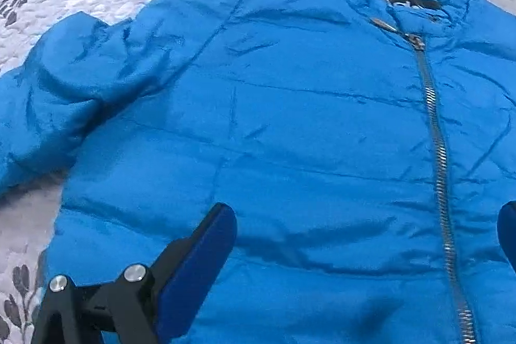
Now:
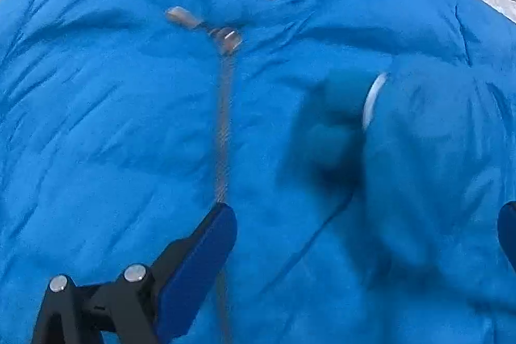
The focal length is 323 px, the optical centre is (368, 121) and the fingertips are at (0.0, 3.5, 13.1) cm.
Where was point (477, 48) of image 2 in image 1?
out of view
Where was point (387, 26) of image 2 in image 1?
[505, 44]
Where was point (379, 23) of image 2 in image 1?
[499, 41]
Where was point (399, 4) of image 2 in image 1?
[507, 32]
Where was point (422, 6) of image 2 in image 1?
out of view
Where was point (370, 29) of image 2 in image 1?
[497, 45]
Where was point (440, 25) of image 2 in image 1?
out of view
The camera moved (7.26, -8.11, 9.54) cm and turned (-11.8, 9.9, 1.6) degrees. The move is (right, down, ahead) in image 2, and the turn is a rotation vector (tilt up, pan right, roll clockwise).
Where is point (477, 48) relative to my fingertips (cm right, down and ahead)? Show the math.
Match in image 1: out of view, so can't triangulate
Depth by eye ~ 21.4 cm
Right of the camera ~ 7.7 cm
Down from the camera ~ -5.2 cm
Offset = (right, down, depth) - fingertips = (7.7, -5.2, 21.4) - (0.0, 3.5, 13.1) = (7.7, -8.7, 8.3) cm
Between the fingers? no
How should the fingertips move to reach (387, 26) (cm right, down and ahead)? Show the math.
Match in image 1: (505, 44)
Lens distortion: too large to triangulate
Depth by eye ~ 19.9 cm
Right of the camera ~ 1.2 cm
Down from the camera ~ -6.1 cm
Offset = (right, down, depth) - fingertips = (1.2, -6.1, 19.9) - (0.0, 3.5, 13.1) = (1.2, -9.6, 6.8) cm
Between the fingers? no
